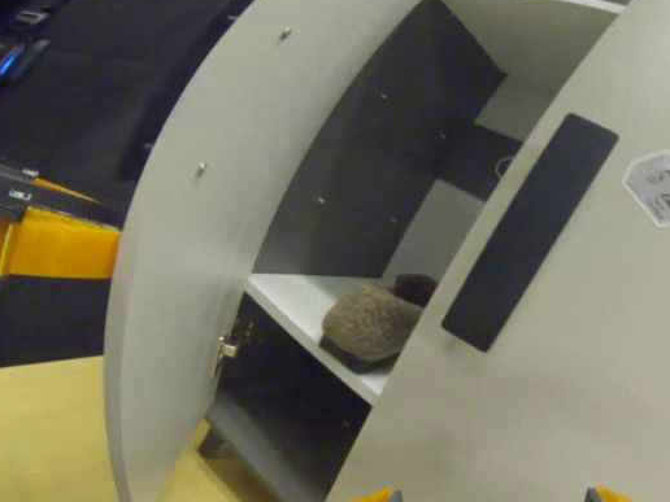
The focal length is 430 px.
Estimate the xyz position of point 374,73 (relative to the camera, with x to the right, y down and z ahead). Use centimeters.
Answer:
(2.5, -23.2, 44.1)

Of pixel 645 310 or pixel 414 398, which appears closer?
pixel 645 310

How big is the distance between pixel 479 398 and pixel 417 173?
0.449 metres

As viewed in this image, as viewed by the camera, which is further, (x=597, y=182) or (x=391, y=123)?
(x=391, y=123)

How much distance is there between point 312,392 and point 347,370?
11.12 inches

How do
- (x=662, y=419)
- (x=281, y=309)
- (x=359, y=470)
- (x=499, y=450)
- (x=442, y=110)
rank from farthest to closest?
(x=442, y=110) → (x=281, y=309) → (x=359, y=470) → (x=499, y=450) → (x=662, y=419)

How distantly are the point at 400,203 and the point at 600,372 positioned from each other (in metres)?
0.467

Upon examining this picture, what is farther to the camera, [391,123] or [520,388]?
[391,123]

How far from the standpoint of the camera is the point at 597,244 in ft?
0.646

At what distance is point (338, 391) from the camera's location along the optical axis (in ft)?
2.096

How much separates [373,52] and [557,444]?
1.505 feet

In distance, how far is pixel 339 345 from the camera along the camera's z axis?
351mm

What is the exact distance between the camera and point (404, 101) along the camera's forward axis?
506mm

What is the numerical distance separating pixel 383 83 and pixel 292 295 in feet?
0.979

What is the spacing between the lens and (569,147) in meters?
0.186

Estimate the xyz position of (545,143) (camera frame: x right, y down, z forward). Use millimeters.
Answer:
(107, -72, 200)

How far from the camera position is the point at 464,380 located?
24.1 centimetres

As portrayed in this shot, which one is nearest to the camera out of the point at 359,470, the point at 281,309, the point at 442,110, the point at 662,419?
the point at 662,419

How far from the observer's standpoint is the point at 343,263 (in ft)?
1.993

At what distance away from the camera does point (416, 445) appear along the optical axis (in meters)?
0.261

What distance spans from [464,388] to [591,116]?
211 millimetres

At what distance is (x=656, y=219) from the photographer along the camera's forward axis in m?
0.177

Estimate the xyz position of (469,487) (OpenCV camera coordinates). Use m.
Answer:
(0.084, 0.186, 0.235)
